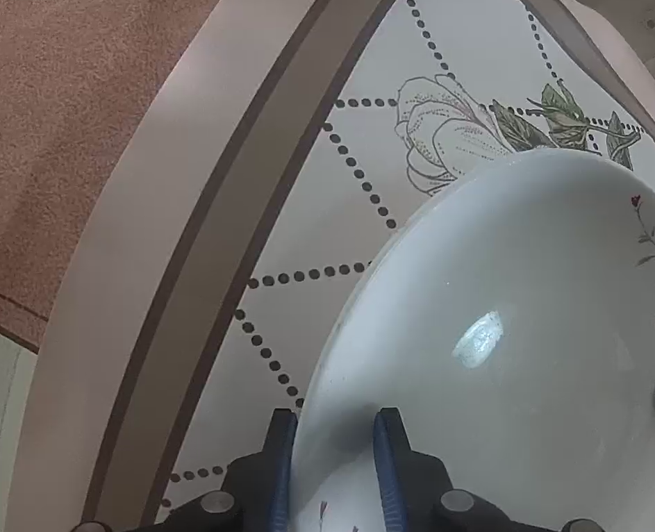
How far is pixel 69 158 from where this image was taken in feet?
0.38

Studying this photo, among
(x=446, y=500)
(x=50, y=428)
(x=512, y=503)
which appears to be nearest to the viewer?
(x=446, y=500)

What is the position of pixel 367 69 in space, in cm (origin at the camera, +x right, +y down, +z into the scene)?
(1.4, -7.2, 14.2)

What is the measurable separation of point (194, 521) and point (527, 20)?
216mm

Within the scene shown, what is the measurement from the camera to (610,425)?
15.6cm

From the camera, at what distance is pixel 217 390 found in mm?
124

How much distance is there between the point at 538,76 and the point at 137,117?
0.539 feet

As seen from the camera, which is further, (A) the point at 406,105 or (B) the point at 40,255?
(A) the point at 406,105

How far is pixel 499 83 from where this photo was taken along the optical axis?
0.16 metres

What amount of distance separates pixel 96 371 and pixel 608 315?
0.637 feet

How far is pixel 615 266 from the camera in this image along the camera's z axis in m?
0.14

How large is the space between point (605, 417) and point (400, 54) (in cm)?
17.8

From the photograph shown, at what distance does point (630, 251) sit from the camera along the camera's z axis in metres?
0.14

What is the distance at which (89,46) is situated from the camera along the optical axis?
0.12 metres

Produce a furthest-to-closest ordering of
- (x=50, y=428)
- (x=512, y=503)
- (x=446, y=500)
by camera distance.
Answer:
(x=512, y=503)
(x=50, y=428)
(x=446, y=500)

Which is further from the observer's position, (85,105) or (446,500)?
(85,105)

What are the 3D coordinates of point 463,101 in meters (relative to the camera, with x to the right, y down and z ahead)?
(0.052, -0.065, 0.151)

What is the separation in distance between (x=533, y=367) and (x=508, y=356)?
1.4 centimetres

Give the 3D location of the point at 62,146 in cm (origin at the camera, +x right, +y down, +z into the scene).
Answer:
(-8.6, -4.1, 11.6)

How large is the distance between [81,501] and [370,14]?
0.20m

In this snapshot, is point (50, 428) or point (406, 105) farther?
point (406, 105)

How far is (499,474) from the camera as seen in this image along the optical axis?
14.2cm

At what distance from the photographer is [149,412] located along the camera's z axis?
119 mm
